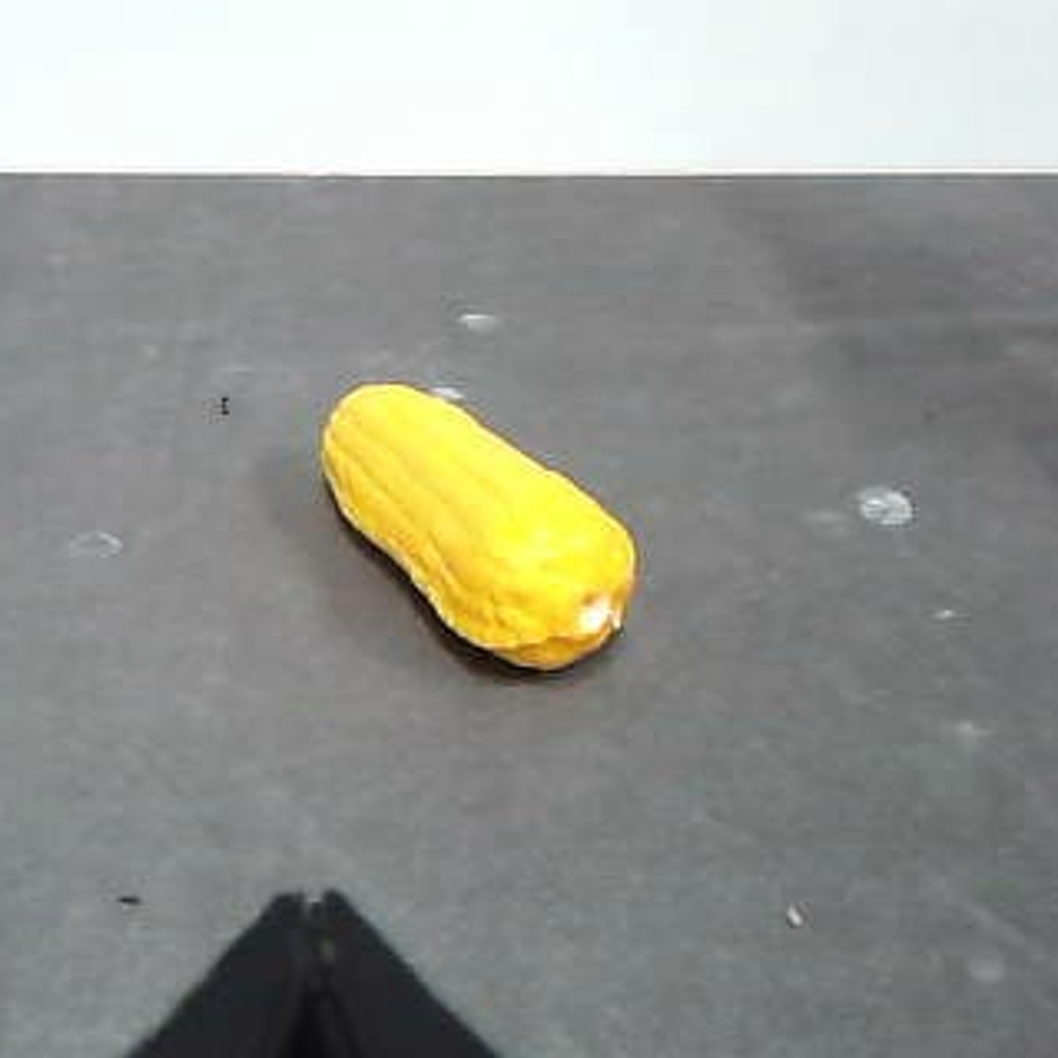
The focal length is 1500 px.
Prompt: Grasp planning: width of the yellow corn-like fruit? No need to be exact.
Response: 44mm

